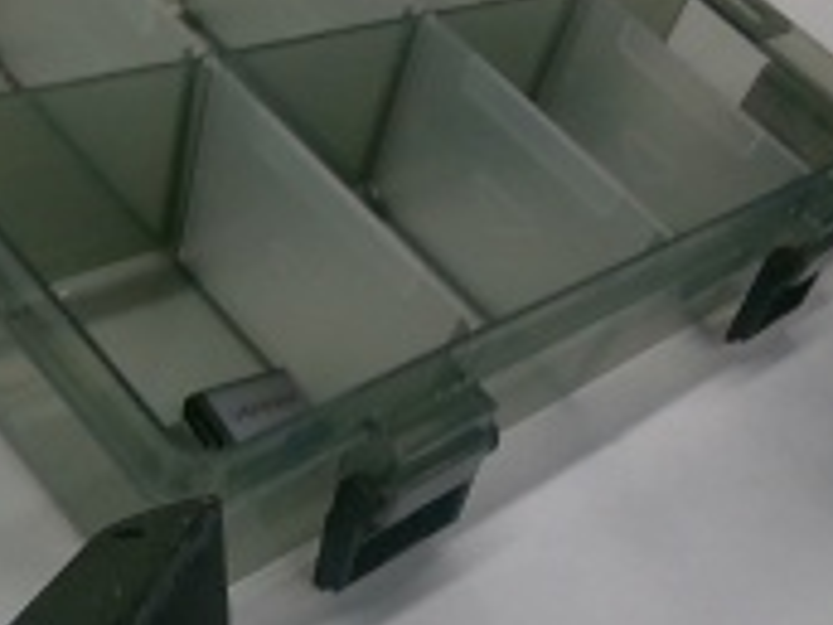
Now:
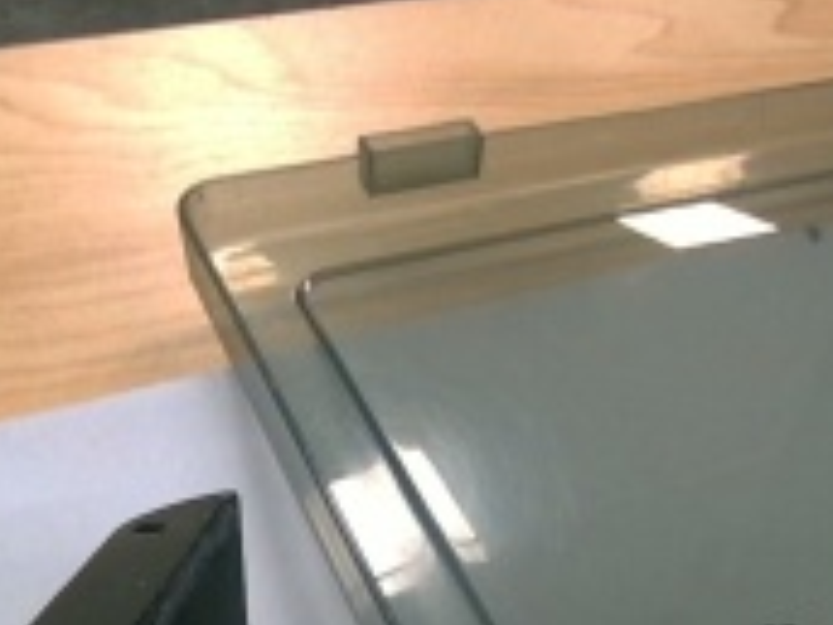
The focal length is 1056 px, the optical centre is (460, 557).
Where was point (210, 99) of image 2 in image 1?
out of view
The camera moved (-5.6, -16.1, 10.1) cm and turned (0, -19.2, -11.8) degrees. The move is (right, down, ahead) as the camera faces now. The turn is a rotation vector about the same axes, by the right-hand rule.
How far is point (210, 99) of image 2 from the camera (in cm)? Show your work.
Same point in image 1: out of view, so can't triangulate
Depth: about 20.3 cm
